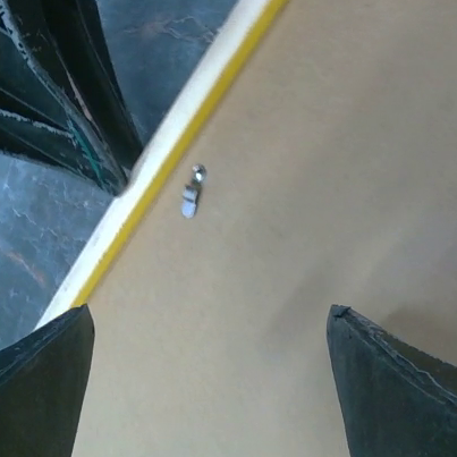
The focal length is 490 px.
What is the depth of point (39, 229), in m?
0.324
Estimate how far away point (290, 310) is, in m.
0.193
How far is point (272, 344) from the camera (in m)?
0.197
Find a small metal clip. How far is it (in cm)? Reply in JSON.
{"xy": [191, 191], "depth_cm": 22.5}
